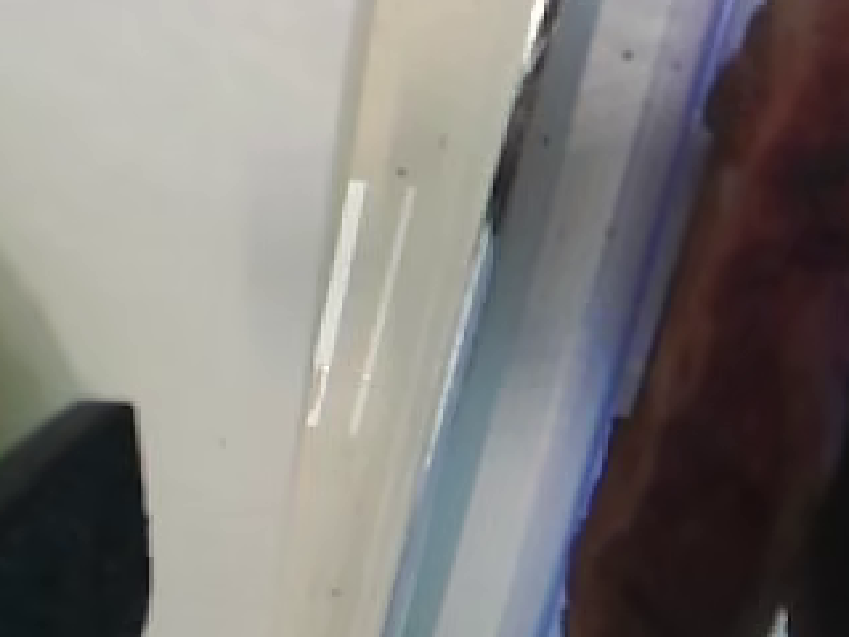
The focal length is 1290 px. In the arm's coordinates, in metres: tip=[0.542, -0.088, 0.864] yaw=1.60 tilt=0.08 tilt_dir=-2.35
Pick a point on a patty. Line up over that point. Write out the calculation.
Patty: pixel (722, 460)
Where the gripper would land: (530, 225)
Offset right in the image ~ 0.018 m
Offset up in the image ~ 0.012 m (measured in the arm's xy plane; from this camera angle, the point appears below the landing spot)
Image right, in the arm's axes = (cos(yaw), sin(yaw)) = (cos(1.60), sin(1.60)) = (-0.029, 1.000)
Image up, in the arm's axes = (-sin(yaw), cos(yaw)) = (-1.000, -0.029)
Move = offset right * image right + offset up * image up = 0.018 * (-0.029, 1.000) + 0.012 * (-1.000, -0.029) = (-0.013, 0.018) m
Target = tip + move = (0.542, -0.088) + (-0.013, 0.018) = (0.529, -0.070) m
Length of the move = sqrt((-0.013)**2 + 0.018**2) = 0.022 m
Lined up already (within 0.02 m)? 0.022 >= 0.02, so no
